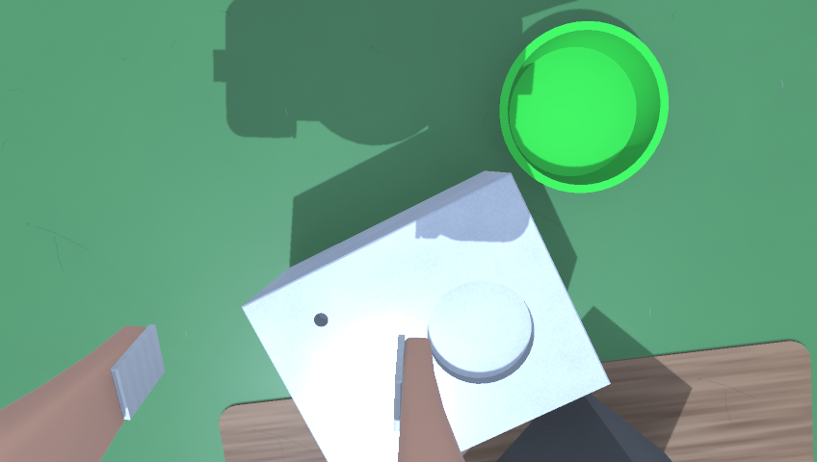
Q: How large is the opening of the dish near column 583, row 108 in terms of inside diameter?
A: ~6 cm
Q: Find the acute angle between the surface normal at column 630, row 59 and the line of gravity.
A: ~77 deg
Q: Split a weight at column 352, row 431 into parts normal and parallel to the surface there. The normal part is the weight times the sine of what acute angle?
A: ~90 deg
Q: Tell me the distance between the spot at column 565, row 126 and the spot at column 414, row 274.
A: ~10 cm
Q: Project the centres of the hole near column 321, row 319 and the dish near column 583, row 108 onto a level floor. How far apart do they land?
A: ~12 cm
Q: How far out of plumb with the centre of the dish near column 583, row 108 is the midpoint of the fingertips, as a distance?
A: ~11 cm
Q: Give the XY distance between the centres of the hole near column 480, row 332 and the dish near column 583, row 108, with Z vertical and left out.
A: ~8 cm
